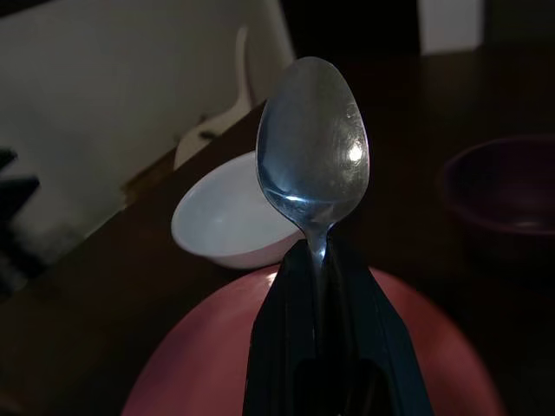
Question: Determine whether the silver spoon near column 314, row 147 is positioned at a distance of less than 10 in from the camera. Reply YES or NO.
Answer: YES

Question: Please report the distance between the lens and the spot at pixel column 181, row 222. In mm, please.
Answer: 311 mm

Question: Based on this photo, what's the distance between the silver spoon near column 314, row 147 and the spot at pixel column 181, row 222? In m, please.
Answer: 0.216 m

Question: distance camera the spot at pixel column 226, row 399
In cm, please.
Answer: 20.3 cm

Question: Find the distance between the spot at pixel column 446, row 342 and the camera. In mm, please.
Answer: 172 mm

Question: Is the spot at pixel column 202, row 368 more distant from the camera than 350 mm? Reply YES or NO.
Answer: NO

